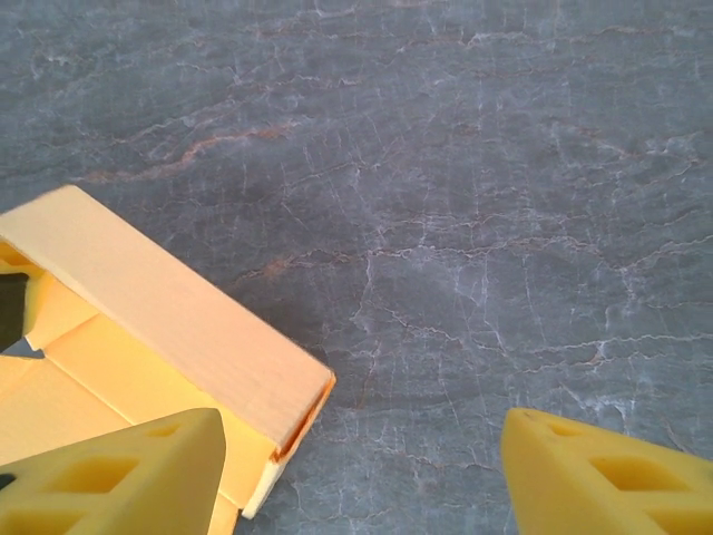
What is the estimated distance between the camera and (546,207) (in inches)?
10.26

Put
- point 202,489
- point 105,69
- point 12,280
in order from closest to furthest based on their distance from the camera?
point 202,489
point 12,280
point 105,69

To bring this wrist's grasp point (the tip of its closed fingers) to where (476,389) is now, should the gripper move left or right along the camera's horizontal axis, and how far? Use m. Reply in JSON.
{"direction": "right", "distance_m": 0.064}

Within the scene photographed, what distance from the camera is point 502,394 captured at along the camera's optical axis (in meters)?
0.24

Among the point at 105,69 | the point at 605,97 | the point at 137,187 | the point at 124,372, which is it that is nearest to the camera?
the point at 124,372

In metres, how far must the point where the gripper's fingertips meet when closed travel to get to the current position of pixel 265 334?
0.09

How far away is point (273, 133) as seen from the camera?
309 millimetres

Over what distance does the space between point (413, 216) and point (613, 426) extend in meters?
0.16

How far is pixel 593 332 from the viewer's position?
0.24 metres

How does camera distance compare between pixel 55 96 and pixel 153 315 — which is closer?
pixel 153 315

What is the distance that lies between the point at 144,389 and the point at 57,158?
216mm

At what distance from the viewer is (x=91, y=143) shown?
1.103 ft

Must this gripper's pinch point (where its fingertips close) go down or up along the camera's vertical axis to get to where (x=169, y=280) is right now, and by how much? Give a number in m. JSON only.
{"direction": "up", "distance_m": 0.028}

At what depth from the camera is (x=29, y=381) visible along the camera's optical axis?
232mm

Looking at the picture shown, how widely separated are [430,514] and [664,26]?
0.33 metres

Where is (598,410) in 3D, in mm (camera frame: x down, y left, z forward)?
(78, -126, 229)

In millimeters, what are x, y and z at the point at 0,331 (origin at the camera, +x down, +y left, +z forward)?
(27, 146, 175)

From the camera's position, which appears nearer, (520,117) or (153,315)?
(153,315)

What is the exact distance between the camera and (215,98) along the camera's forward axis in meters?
0.33

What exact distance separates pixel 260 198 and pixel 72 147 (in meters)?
0.17

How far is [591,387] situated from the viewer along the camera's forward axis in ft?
0.76

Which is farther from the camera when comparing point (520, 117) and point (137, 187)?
point (137, 187)

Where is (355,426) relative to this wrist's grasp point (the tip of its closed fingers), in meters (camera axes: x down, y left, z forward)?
(0.058, 0.003, 0.155)

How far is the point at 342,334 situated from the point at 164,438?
18.9 cm

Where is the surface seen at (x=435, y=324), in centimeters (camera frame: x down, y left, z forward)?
(3.6, -4.3, 25.5)

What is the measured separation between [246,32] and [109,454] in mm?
342

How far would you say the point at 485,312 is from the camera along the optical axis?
9.91 inches
